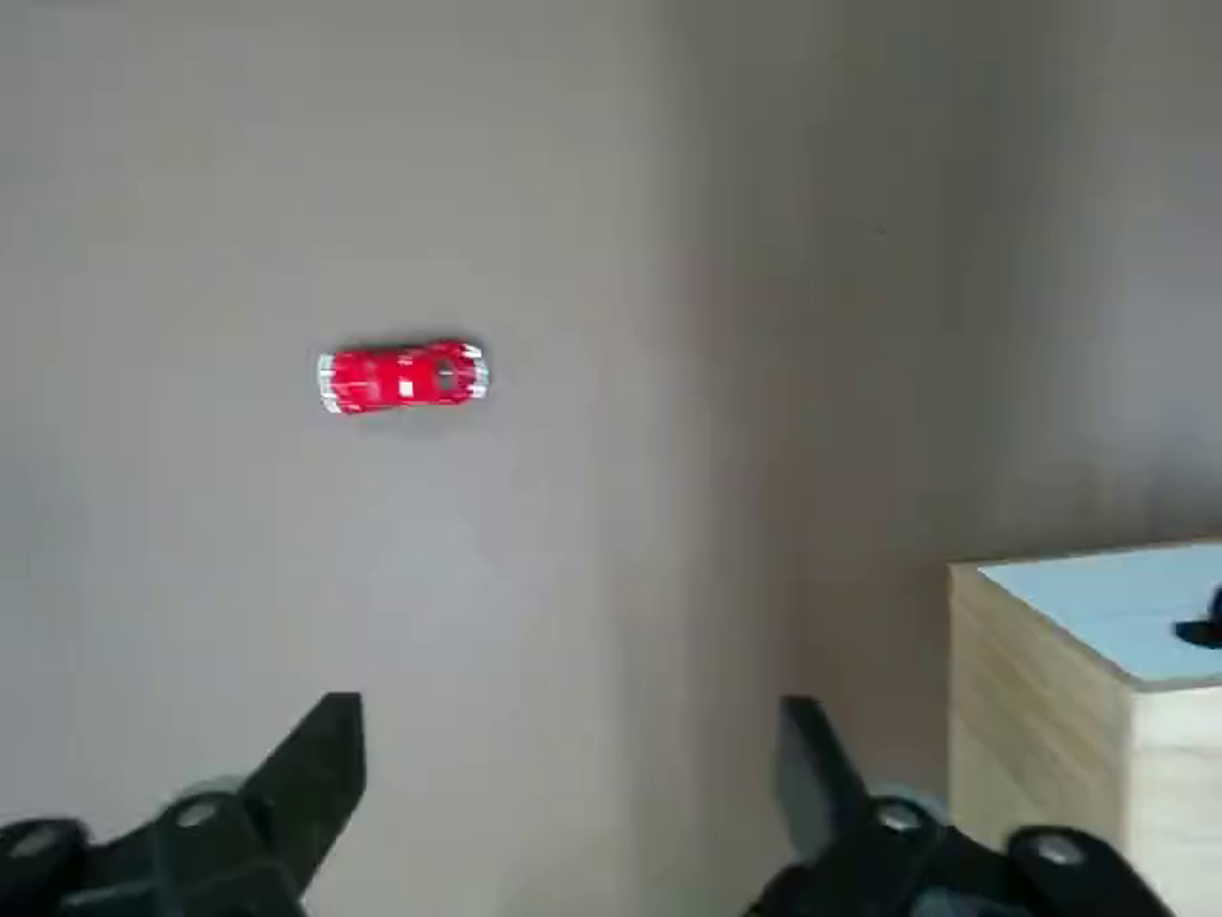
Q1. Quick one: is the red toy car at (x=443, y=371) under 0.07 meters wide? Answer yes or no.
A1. yes

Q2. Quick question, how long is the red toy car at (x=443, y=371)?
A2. approx. 0.119 meters

